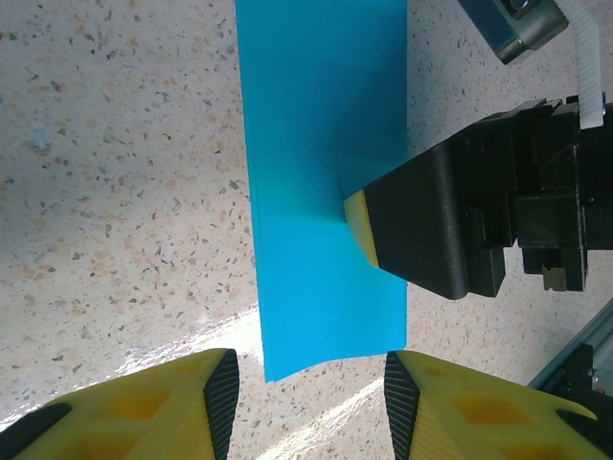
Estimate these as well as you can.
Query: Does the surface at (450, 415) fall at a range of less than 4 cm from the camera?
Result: nope
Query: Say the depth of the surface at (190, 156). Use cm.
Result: 15.5 cm, roughly.
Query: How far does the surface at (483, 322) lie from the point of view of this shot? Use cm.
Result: The depth is 31.2 cm.
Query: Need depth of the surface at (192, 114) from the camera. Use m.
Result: I'd estimate 0.154 m.
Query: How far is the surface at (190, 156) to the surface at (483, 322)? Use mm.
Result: ~274 mm
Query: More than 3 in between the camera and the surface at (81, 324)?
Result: yep
